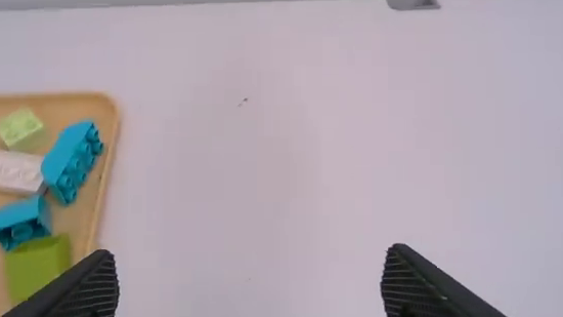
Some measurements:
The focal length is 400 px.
[INFO] tool tip to the block at column 20, row 222 along axis: 141 mm
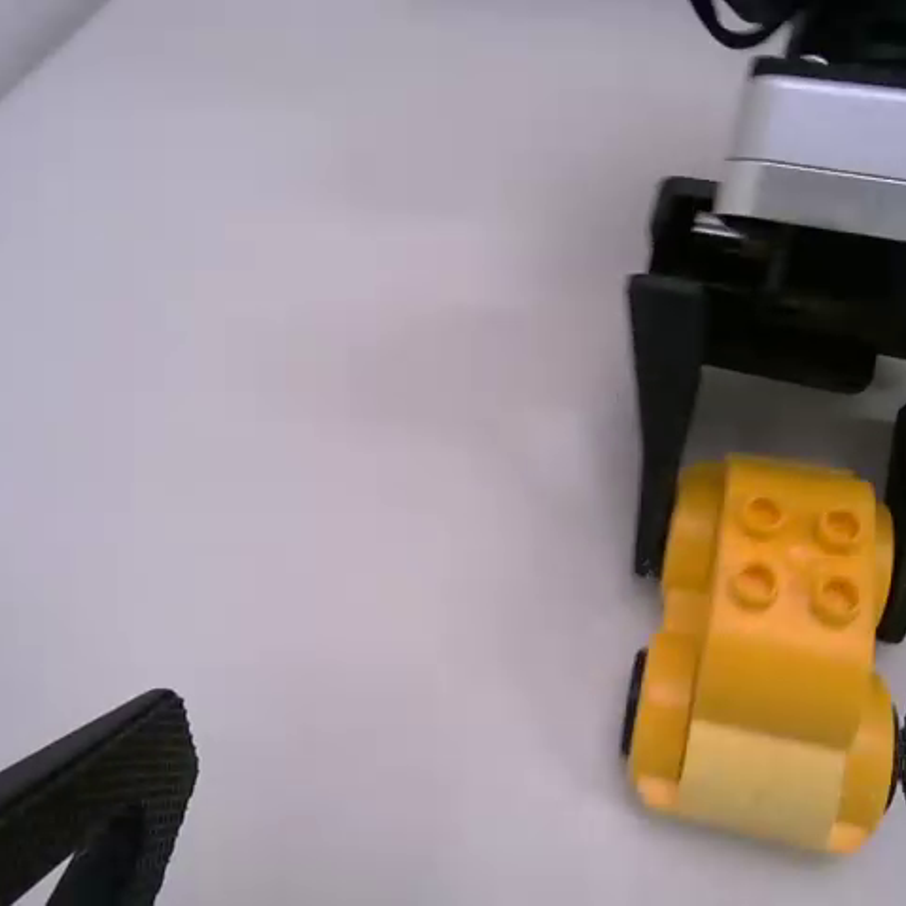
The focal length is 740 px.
[INFO] tool tip to the studded yellow block at column 761, row 725 along axis: 46 mm
